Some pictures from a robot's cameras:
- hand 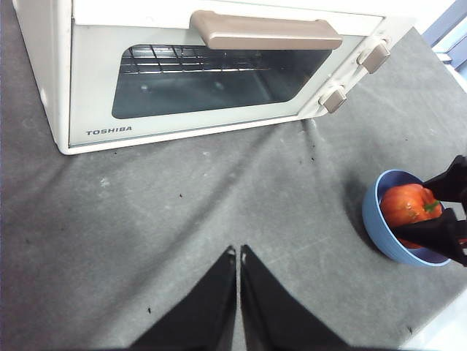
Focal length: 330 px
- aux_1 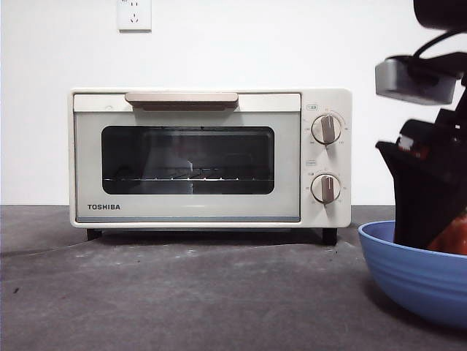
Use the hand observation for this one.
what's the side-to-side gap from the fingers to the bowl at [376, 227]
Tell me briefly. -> Approximately 6.8 inches to the right.
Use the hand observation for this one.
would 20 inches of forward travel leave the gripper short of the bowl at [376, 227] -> No
